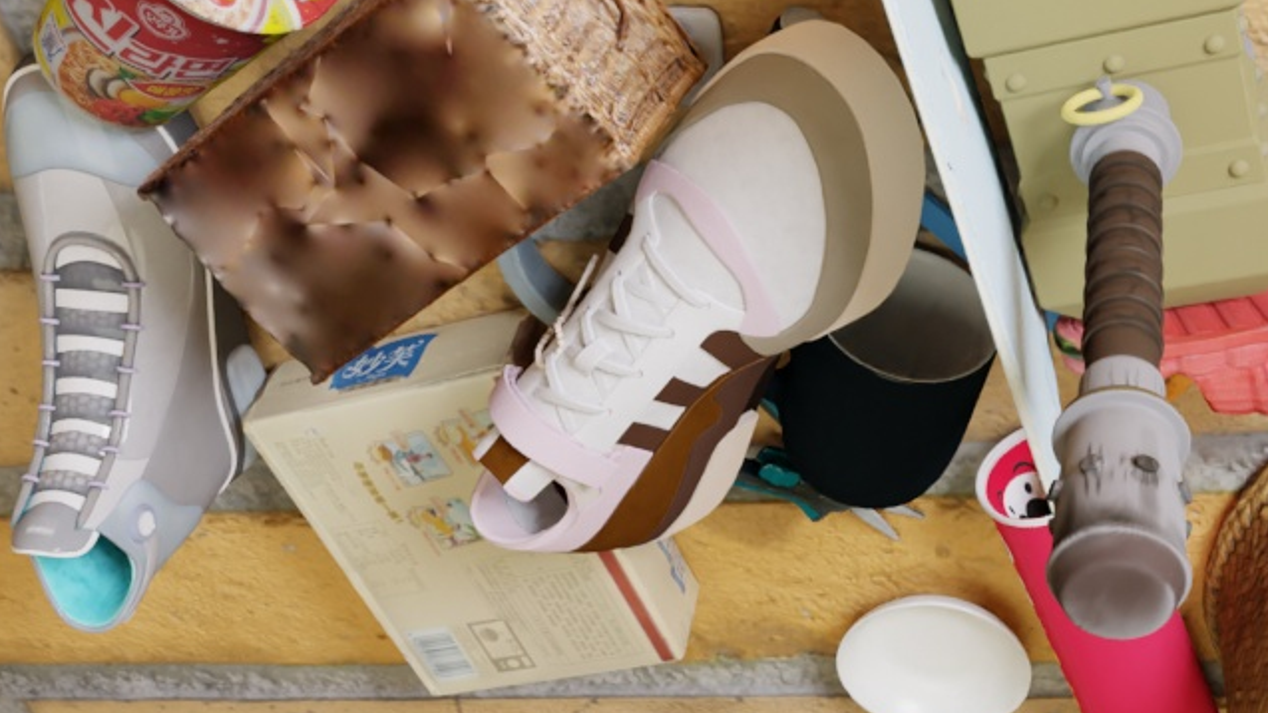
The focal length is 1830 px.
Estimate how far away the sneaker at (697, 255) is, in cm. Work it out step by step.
Opposite edges: (871, 47), (513, 550)
Actual size parallel to the image plane ≈ 25.1 cm
Size in pixels = √((871 - 513)² + (550 - 47)²) = 617 px
Depth = focal length × actual size / size in pixels = 1830 × 25.1 / 617 = 74.4 cm
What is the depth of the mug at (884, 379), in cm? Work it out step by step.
Opposite edges: (747, 476), (961, 261)
Actual size parallel to the image plane ≈ 13.7 cm
Size in pixels = √((961 - 747)² + (476 - 261)²) = 303 px
Depth = focal length × actual size / size in pixels = 1830 × 13.7 / 303 = 82.7 cm
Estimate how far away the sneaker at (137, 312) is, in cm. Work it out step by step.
Opposite edges: (72, 103), (79, 630)
Actual size parallel to the image plane ≈ 23.9 cm
Size in pixels = √((79 - 72)² + (630 - 103)²) = 527 px
Depth = focal length × actual size / size in pixels = 1830 × 23.9 / 527 = 83.0 cm
